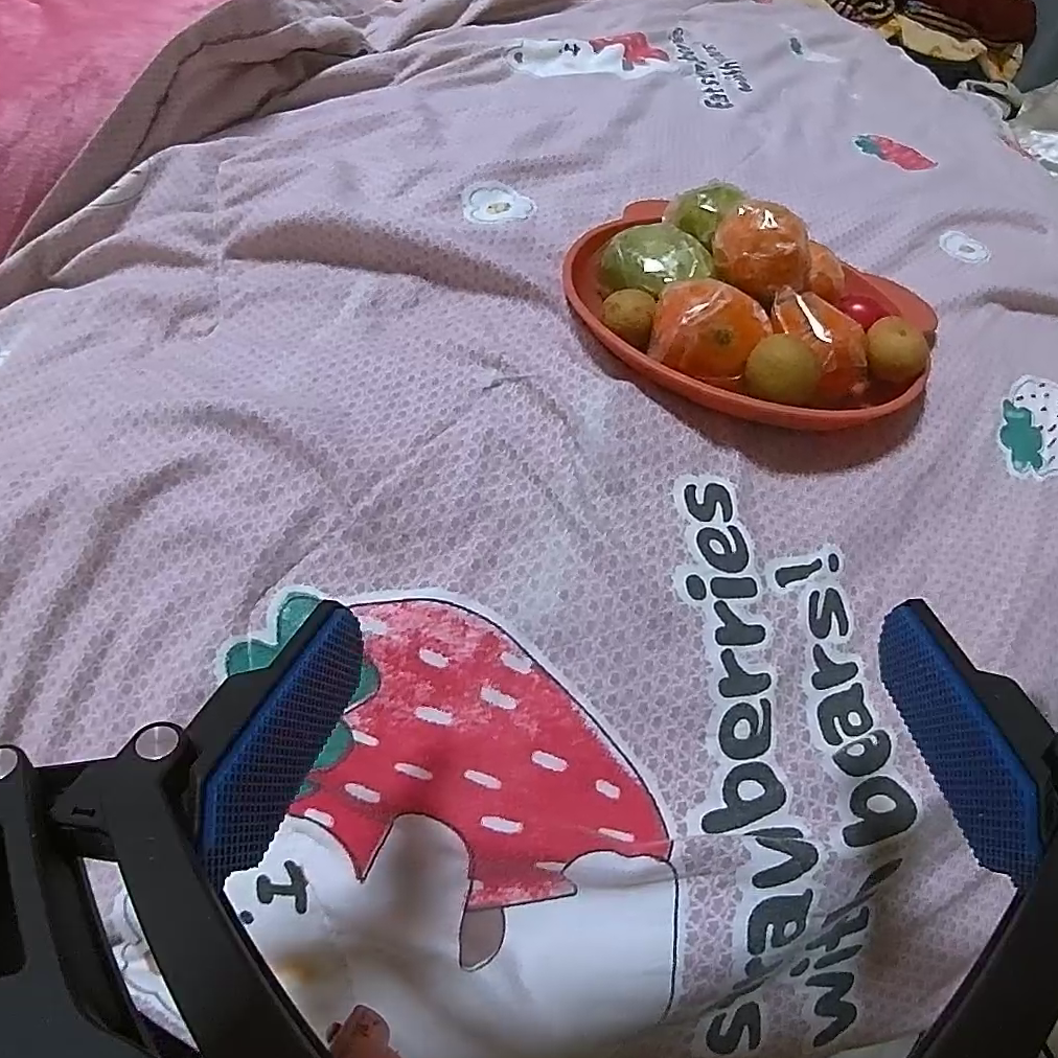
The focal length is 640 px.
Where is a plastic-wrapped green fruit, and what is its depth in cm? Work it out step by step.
Location: (644, 255)
Endpoints: (600, 276), (698, 243)
Size in pixels = √((698 - 600)² + (276 - 243)²) = 103 px
Actual size ≈ 4.2 cm
Depth = focal length × actual size / size in pixels = 640 × 4.2 / 103 = 26.1 cm
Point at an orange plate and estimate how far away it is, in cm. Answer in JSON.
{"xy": [579, 274], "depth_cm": 25.7}
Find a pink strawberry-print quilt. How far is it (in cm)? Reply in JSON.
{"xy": [620, 821], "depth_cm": 13.9}
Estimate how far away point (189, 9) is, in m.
0.300
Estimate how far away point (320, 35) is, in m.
0.356
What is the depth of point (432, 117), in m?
0.332
